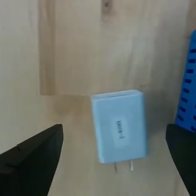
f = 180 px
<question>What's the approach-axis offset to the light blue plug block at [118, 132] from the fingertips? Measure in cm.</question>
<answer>1.0 cm</answer>
